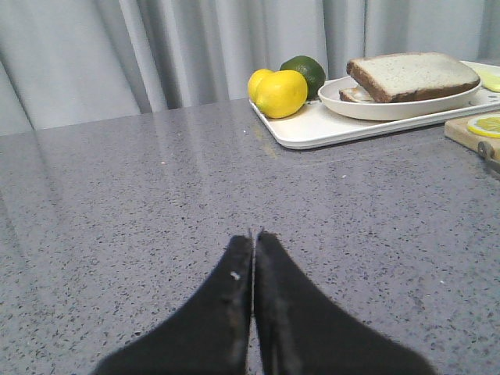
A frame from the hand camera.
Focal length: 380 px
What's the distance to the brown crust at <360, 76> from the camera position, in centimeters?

Close to 47.9 centimeters.

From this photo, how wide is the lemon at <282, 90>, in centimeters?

It's about 7.0 centimeters across.

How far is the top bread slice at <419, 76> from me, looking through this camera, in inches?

It's 18.3 inches away.

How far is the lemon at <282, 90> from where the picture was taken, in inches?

20.0 inches or so.

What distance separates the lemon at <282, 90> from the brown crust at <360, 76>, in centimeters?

About 9.9 centimeters apart.

